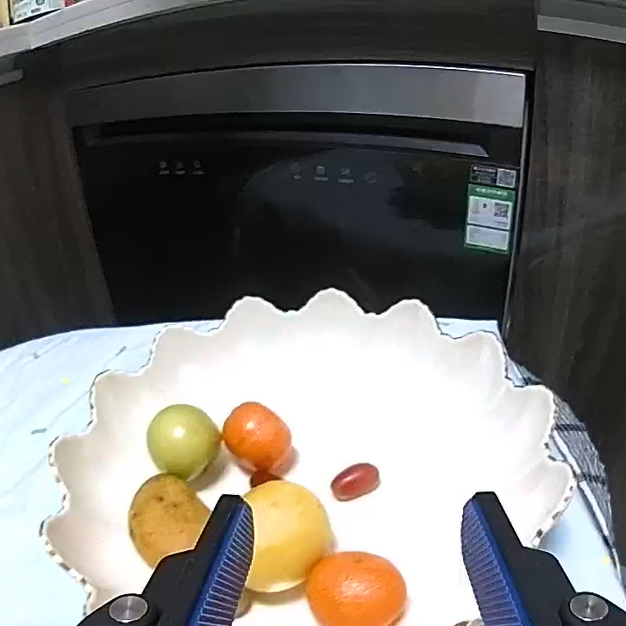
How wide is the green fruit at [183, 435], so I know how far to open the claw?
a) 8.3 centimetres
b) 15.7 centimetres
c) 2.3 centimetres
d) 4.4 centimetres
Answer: d)
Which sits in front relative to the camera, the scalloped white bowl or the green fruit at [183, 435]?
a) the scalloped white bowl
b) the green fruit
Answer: b)
